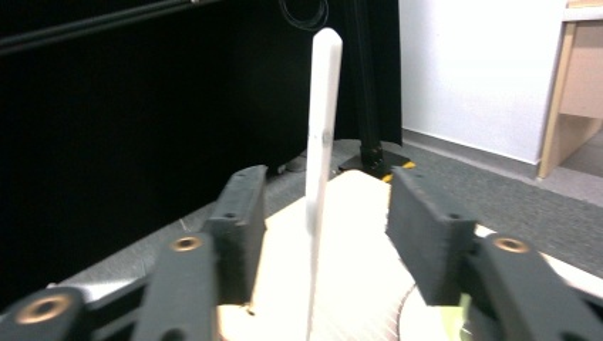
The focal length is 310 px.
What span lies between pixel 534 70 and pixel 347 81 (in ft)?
2.72

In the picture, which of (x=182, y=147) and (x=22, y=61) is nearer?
(x=22, y=61)

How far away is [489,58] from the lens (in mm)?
1330

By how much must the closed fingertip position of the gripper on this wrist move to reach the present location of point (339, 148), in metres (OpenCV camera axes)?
(0.235, -0.143, 1.852)

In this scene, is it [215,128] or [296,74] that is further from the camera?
[296,74]

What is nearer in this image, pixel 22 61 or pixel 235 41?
pixel 22 61

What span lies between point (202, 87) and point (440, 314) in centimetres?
127.1

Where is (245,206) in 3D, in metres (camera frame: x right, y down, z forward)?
(-0.014, 0.009, 0.079)

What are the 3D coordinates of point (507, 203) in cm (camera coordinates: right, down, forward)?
(87.1, 14.3, 129.6)

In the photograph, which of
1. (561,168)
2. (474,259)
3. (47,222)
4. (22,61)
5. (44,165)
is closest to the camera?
(474,259)

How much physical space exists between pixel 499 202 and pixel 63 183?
1.76m

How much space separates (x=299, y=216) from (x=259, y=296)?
0.603 feet

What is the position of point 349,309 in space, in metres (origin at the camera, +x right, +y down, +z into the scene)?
(0.066, 0.190, 0.420)

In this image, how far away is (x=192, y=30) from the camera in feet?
4.09

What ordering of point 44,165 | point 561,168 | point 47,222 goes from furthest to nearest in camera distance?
point 561,168 → point 47,222 → point 44,165

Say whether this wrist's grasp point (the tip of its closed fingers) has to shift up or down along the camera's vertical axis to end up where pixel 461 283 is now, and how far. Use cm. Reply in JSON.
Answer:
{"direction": "down", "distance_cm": 2.0}

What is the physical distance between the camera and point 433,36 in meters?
1.50

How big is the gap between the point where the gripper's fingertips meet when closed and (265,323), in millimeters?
387

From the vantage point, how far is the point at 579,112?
1.17 meters

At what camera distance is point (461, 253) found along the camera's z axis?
0.233 feet

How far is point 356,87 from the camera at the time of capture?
1601 mm

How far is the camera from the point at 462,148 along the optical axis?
1.64 m

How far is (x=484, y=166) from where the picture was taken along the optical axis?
1535 millimetres

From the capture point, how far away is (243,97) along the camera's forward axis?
1.49 meters

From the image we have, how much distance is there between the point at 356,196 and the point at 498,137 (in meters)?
1.19

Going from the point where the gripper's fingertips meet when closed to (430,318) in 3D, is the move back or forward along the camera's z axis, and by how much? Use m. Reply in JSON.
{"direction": "forward", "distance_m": 0.263}

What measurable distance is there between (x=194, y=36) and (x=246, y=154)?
2.012 ft
